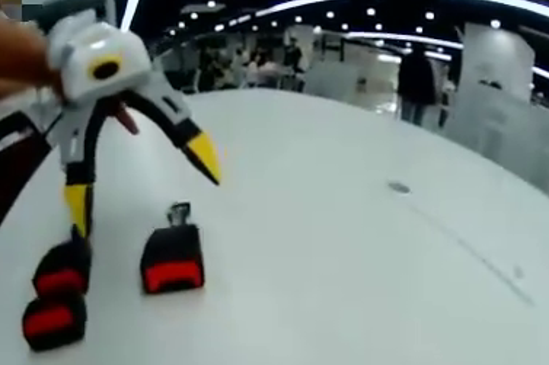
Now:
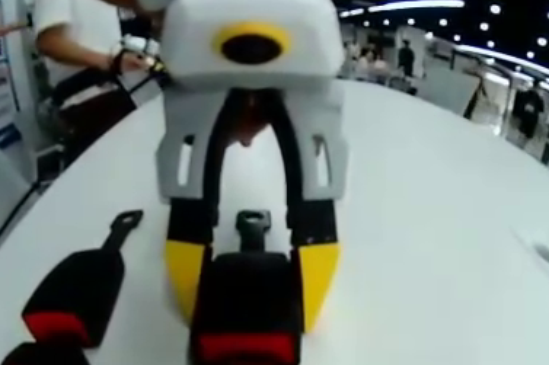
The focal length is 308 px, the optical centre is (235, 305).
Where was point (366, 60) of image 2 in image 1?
[255, 64]
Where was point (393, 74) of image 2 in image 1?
[283, 73]
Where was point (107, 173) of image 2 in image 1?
[50, 202]
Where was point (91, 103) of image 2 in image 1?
[12, 149]
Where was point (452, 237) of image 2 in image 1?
[313, 191]
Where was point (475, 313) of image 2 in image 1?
[330, 229]
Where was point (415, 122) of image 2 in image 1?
[295, 116]
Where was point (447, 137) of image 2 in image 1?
[323, 122]
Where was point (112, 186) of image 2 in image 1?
[59, 209]
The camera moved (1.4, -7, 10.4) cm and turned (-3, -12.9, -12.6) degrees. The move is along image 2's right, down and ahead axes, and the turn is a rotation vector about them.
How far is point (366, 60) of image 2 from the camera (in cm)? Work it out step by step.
Match in image 1: (255, 64)
Lens distortion: too large to triangulate
Depth by eye: about 349.9 cm
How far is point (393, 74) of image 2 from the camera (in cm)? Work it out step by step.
Match in image 1: (283, 73)
Lens distortion: too large to triangulate
Depth by eye: about 345.4 cm
